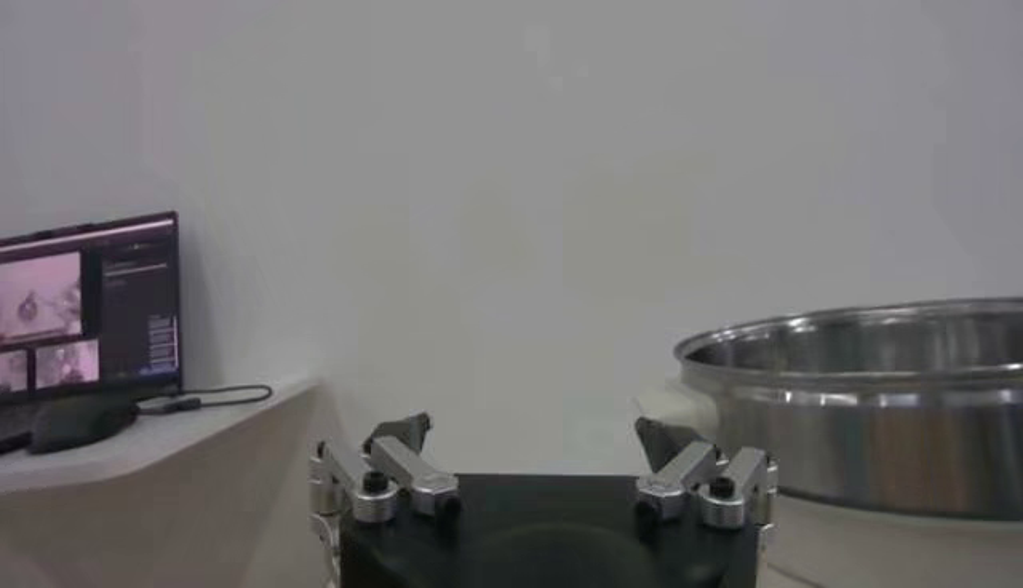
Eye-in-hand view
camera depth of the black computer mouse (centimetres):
47.0
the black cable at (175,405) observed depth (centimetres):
57.2
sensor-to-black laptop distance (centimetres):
72.5
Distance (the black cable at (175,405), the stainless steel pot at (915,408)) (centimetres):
65.7
